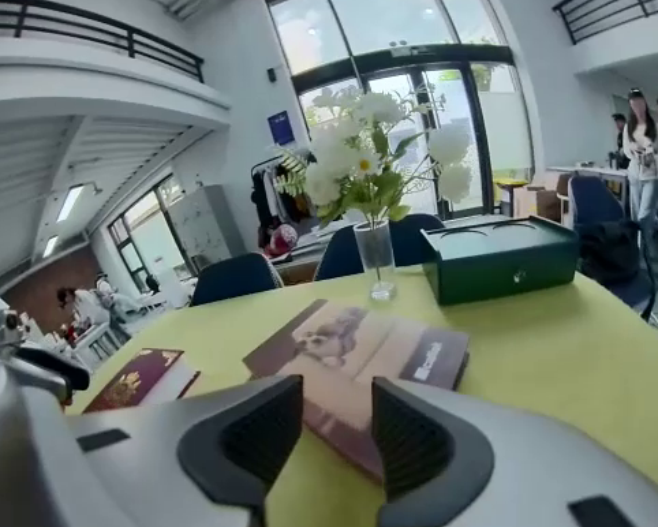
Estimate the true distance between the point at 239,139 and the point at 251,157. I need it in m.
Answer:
About 0.342 m, straight-line.
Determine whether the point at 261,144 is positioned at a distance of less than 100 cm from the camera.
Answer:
no
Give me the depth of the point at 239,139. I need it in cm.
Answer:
The point at 239,139 sits about 269.0 cm away.
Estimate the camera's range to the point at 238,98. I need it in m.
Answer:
Around 2.452 m.
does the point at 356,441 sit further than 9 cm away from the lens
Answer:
yes
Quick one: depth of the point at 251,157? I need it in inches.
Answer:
Close to 109.2 in.
